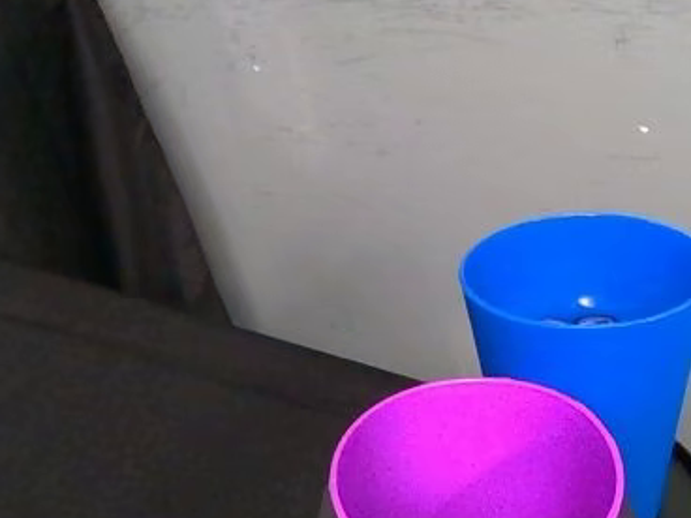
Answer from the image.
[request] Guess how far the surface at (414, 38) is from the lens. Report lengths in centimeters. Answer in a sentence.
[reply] The camera sees the surface at (414, 38) at a depth of 62 cm.
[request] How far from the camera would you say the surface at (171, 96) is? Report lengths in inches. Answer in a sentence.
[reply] The surface at (171, 96) appears at a camera distance of 35 in.
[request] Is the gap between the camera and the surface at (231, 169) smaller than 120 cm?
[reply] Yes
